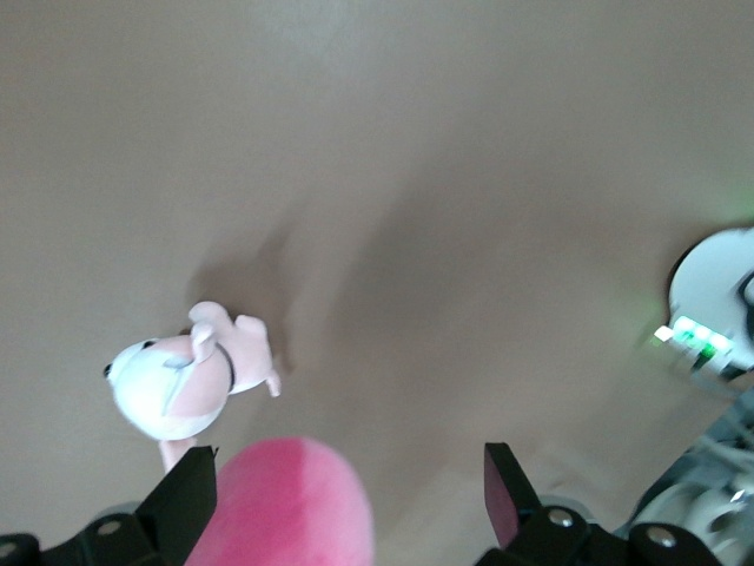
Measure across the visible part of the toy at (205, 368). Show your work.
True size: about 18.3 cm
Edges: (131, 420), (265, 328)
Size in the image = sqrt((265 - 131)^2 + (420 - 328)^2) = 163 px
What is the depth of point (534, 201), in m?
0.570
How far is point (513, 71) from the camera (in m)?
0.516
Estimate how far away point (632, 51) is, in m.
0.523
